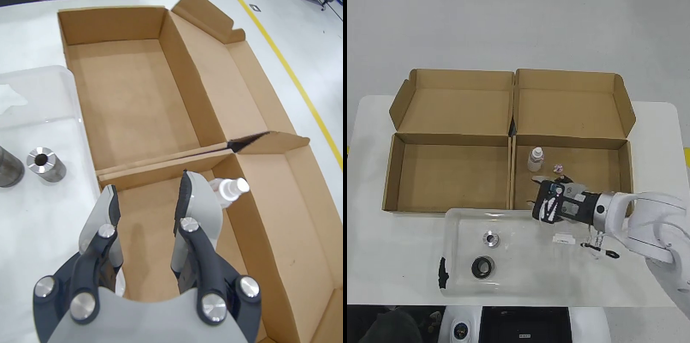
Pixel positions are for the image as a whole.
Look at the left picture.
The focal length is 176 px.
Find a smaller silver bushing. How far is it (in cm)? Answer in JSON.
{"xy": [45, 164], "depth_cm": 23.7}
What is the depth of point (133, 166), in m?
0.24
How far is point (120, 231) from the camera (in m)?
0.28
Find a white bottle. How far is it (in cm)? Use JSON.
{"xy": [230, 188], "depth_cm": 19.1}
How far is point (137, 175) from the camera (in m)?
0.25
